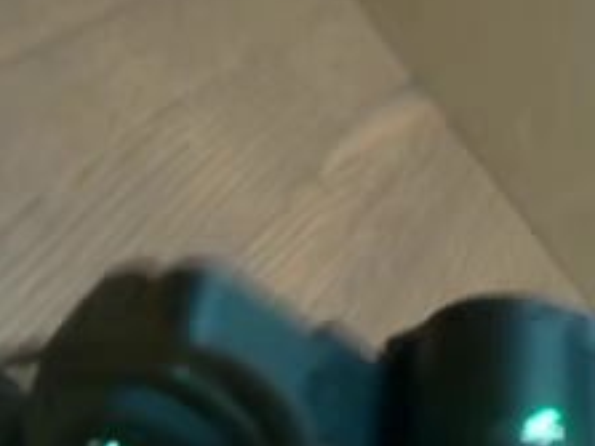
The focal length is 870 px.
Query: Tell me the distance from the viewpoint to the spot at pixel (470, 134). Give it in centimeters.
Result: 97.8 cm.
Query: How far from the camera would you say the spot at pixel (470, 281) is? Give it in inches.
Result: 34.1 in.
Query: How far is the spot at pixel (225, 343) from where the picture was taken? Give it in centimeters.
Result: 23.1 cm.
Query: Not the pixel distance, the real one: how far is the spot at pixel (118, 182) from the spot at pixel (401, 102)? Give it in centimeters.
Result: 40.3 cm.
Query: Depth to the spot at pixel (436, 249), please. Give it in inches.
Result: 33.6 in.
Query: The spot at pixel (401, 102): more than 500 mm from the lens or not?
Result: Yes.
